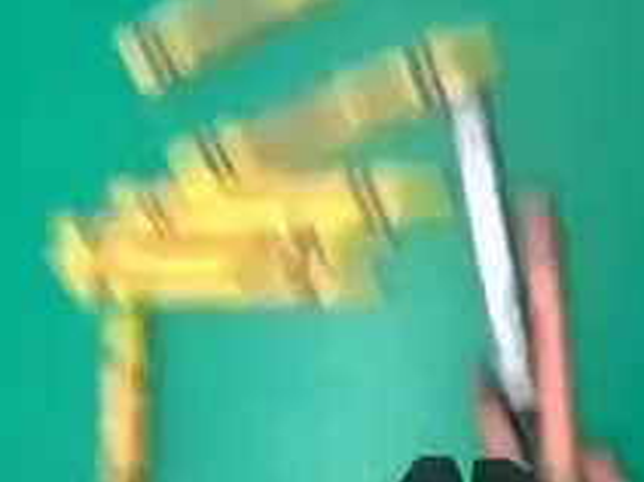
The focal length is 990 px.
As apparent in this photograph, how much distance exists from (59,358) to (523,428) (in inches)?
5.29

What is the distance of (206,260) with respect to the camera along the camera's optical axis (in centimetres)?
27.4

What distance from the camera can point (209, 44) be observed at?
0.282m

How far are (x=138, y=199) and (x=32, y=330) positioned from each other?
0.051m

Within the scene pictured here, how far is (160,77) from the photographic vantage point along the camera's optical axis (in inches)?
11.23

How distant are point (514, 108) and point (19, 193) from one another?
0.145 m

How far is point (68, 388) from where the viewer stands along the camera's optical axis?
28.5cm

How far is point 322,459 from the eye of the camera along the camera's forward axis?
10.23 inches

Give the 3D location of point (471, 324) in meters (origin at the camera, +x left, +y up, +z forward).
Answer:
(-0.038, -0.022, 0.252)

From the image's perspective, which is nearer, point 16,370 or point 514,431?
point 514,431

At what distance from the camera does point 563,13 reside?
10.03 inches

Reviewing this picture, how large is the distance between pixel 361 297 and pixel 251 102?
6.3cm

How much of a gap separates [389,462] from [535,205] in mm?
76

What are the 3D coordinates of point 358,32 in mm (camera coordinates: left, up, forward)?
(-10, 55, 270)

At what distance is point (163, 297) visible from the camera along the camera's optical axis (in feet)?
0.912

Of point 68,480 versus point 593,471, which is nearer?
point 593,471

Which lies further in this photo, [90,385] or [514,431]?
[90,385]

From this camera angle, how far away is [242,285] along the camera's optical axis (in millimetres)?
270

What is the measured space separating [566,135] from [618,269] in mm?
36

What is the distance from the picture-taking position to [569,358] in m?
0.243

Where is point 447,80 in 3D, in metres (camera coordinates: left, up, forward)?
(-0.033, 0.041, 0.259)
